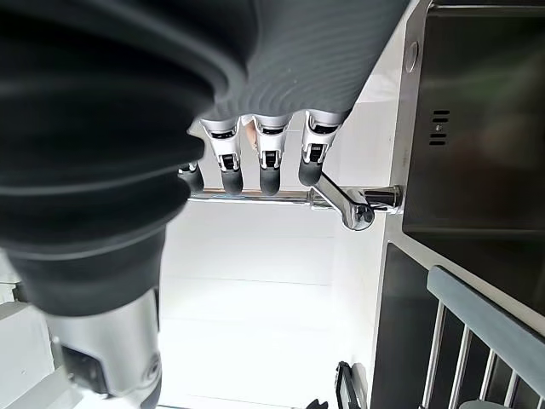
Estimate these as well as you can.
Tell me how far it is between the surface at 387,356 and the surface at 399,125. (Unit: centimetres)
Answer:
39.1
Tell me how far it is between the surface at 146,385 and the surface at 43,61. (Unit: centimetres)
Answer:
7.5
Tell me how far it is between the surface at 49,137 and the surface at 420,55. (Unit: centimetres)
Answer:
43.4
